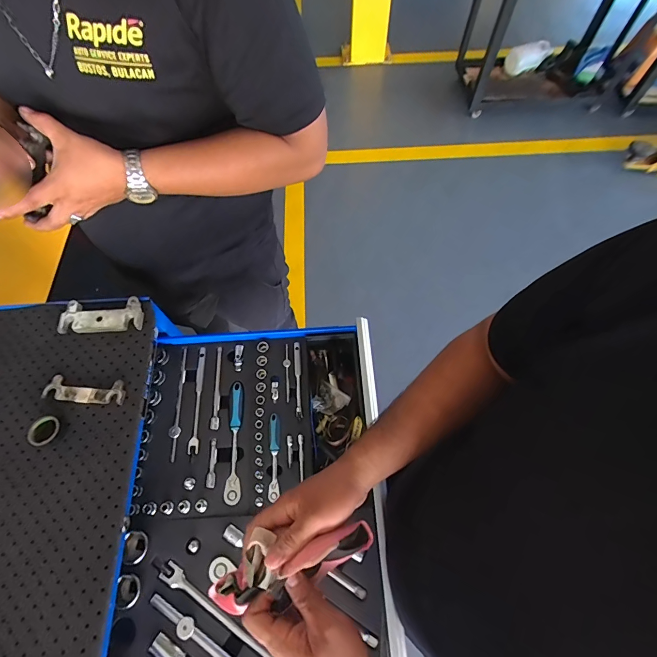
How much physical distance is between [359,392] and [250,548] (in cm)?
29.8

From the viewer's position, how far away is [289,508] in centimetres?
38.2

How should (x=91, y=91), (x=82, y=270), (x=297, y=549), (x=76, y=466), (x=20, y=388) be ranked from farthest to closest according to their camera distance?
(x=82, y=270)
(x=20, y=388)
(x=76, y=466)
(x=91, y=91)
(x=297, y=549)

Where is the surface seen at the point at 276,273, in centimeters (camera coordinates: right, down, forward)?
(-11.9, -12.7, 83.6)

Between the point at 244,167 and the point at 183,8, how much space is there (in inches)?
6.98

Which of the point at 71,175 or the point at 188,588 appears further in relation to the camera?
the point at 188,588

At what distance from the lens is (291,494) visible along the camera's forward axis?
39.1 cm

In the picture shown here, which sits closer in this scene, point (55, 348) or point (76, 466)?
point (76, 466)

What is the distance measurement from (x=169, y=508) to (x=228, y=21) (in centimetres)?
64.2

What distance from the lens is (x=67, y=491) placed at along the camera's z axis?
0.491 metres

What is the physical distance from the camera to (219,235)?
2.208 ft

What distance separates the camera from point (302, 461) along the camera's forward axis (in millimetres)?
580

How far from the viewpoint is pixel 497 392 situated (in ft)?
1.417

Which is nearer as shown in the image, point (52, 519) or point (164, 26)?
point (164, 26)

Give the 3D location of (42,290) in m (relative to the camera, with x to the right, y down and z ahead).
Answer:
(-0.815, -0.109, 1.032)

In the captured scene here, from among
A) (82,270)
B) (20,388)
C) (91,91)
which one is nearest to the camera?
(91,91)

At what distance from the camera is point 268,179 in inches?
21.34

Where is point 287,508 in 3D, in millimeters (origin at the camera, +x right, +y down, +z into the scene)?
(-43, 189, 383)

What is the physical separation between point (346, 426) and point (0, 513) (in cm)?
49.2

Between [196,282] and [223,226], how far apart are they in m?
0.143

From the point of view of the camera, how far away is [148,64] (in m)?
0.409

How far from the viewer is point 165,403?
2.057 ft

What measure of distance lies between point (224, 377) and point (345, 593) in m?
0.374
